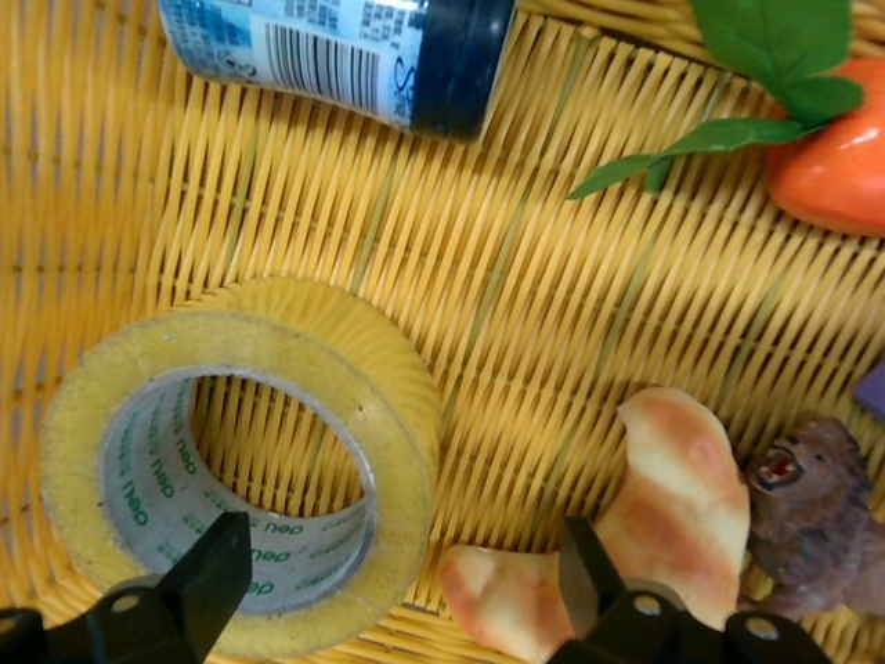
Relative to the tape, which way, right or left in the camera view, is the gripper's sideways misalignment?
=> Right.
Would panning the wrist camera slightly right bring the tape nearer the image centre?
=> No.
